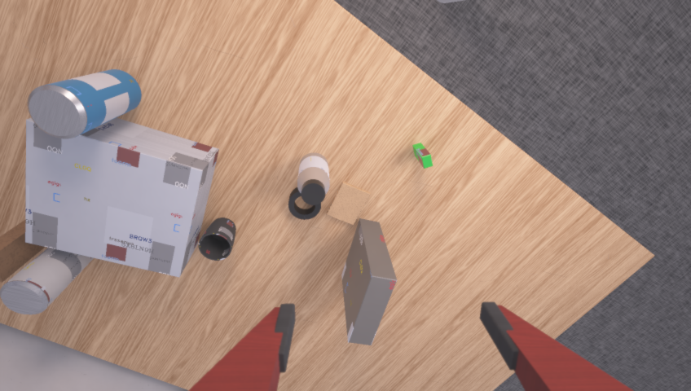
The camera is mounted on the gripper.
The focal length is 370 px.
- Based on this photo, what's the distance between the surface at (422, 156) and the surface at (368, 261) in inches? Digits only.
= 6.2
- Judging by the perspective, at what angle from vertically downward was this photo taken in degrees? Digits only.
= 26
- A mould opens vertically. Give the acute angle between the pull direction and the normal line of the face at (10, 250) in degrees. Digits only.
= 90
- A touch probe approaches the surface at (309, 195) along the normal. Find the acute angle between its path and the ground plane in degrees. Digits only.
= 90
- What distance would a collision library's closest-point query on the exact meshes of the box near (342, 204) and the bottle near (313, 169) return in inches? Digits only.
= 1.1
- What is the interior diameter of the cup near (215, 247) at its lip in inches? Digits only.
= 1.7
